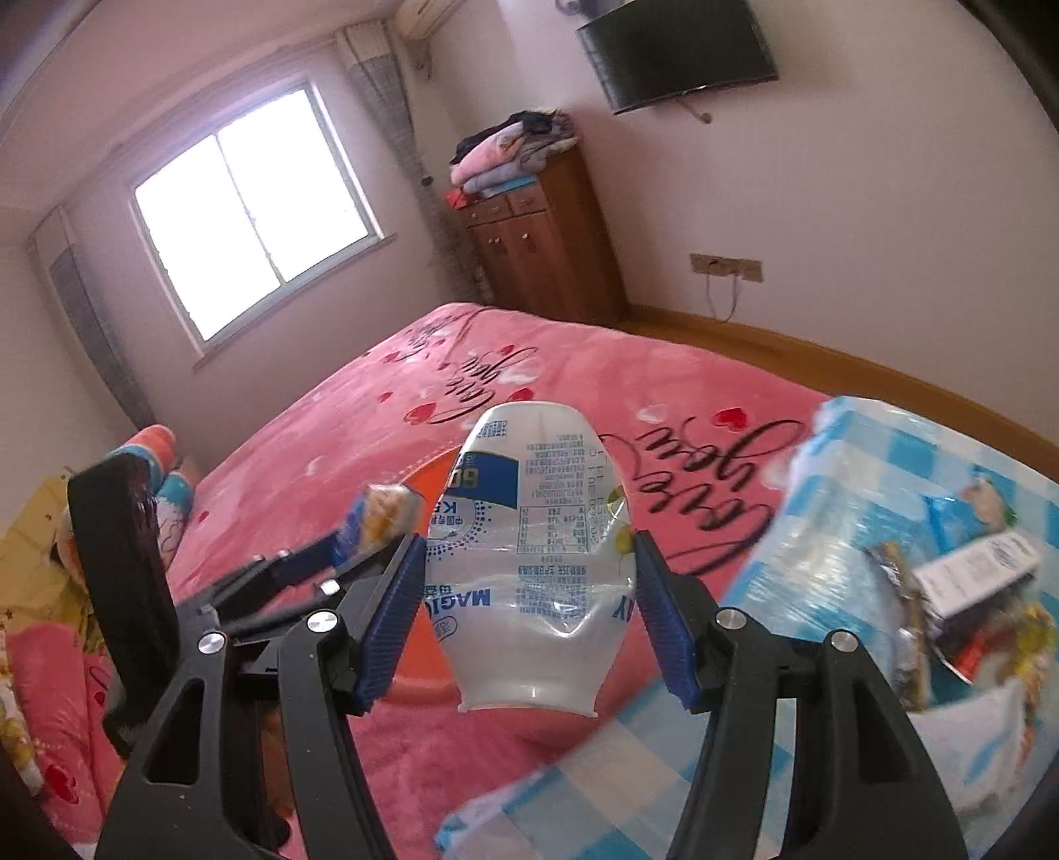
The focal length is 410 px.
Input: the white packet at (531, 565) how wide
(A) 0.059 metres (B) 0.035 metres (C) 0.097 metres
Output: A
